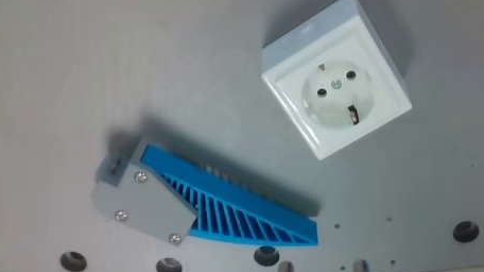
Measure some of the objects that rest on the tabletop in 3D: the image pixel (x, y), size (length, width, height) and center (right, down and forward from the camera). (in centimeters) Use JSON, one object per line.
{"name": "blue finned gripper finger", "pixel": [227, 211], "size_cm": [11.8, 3.4, 3.5], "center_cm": [-1.0, 4.4, 41.3]}

